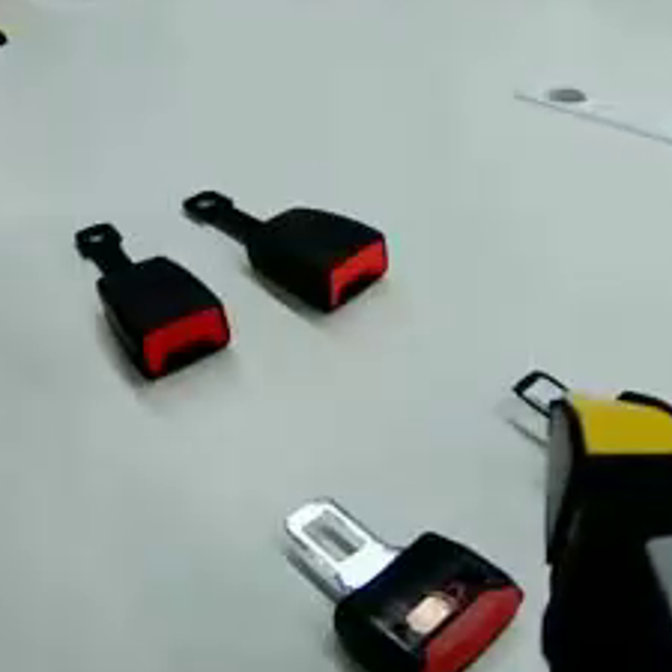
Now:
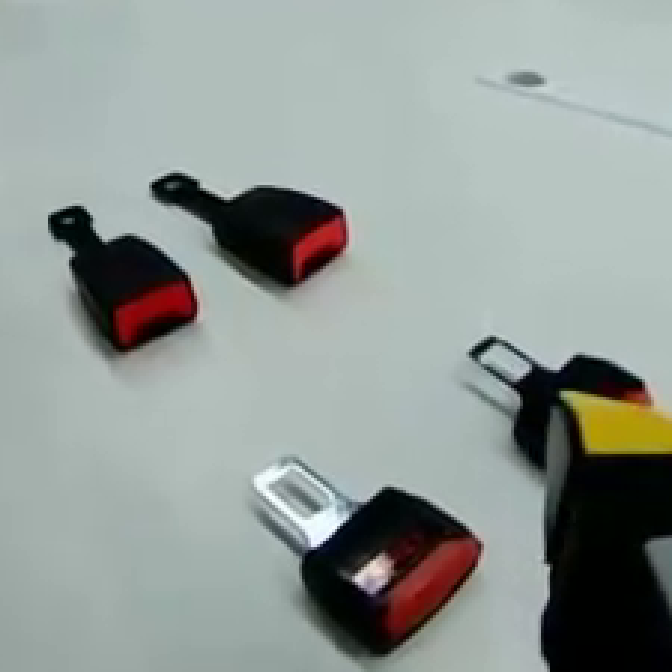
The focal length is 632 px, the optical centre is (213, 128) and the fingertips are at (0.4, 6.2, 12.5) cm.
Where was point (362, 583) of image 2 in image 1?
[399, 636]
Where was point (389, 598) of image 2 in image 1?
[427, 651]
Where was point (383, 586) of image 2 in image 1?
[422, 639]
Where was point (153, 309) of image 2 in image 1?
[184, 335]
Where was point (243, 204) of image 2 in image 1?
[279, 226]
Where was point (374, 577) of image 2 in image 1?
[413, 630]
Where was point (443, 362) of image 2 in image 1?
[486, 397]
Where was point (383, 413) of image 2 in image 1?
[421, 450]
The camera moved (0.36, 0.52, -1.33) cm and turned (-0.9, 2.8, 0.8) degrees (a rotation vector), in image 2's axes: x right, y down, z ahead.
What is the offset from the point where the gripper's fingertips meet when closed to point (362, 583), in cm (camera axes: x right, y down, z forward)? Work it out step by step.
Match in image 1: (399, 636)
Lens distortion: too large to triangulate
Estimated depth ≈ 15.5 cm
Right of the camera ≈ 4.6 cm
Down from the camera ≈ 14.2 cm
Offset = (right, down, depth) - fingertips = (4.6, 14.2, 15.5) - (0.4, 6.2, 12.5) = (4.2, 8.0, 3.0) cm
Between the fingers? no
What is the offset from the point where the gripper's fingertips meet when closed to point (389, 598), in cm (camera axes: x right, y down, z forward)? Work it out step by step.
Match in image 1: (427, 651)
Lens distortion: too large to triangulate
Estimated depth ≈ 14.8 cm
Right of the camera ≈ 5.4 cm
Down from the camera ≈ 14.4 cm
Offset = (right, down, depth) - fingertips = (5.4, 14.4, 14.8) - (0.4, 6.2, 12.5) = (5.0, 8.2, 2.3) cm
Between the fingers? no
